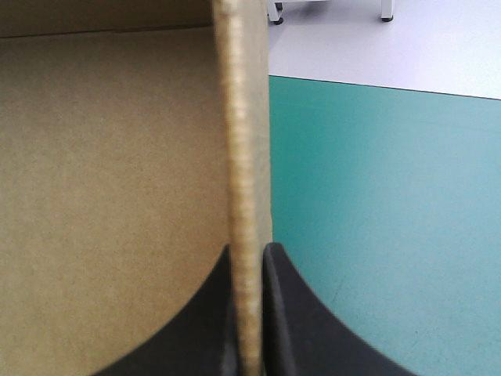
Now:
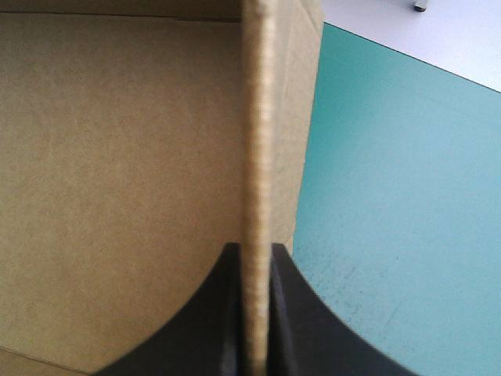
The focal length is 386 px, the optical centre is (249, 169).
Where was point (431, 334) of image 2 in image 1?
[363, 302]
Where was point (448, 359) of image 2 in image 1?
[379, 318]
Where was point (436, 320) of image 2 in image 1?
[365, 290]
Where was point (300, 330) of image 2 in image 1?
on the gripper
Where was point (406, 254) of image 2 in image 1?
[336, 244]
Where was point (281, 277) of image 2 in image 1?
on the gripper
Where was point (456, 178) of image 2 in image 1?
[368, 173]
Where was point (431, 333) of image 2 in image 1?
[363, 301]
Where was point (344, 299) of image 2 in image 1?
hidden
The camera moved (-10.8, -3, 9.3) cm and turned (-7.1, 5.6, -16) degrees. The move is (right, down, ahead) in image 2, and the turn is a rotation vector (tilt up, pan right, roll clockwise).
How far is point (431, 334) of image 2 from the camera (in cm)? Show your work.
In image 1: (363, 302)
Lens distortion: small
With the camera's turn undone = (363, 302) rotated by (7.1, -5.6, 16) degrees = (288, 268)
Parallax in x = 288 - 431 = -143 px
Pixels from centre = 288 - 249 = 39 px
Depth = (focal length · move right - pixels from centre · move ahead) / parallax = (386 · (-10.8) - 39 · 9.3) / (-143) = (-4168.8 - 362.7) / (-143) = -4531.5 / (-143) = 31.7 cm
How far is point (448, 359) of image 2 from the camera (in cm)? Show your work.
In image 1: (379, 318)
Lens distortion: small
With the camera's turn undone = (379, 318) rotated by (7.1, -5.6, 16) degrees = (298, 286)
Parallax in x = 298 - 448 = -150 px
Pixels from centre = 298 - 249 = 49 px
Depth = (focal length · move right - pixels from centre · move ahead) / parallax = (386 · (-10.8) - 49 · 9.3) / (-150) = (-4168.8 - 455.7) / (-150) = -4624.5 / (-150) = 30.8 cm
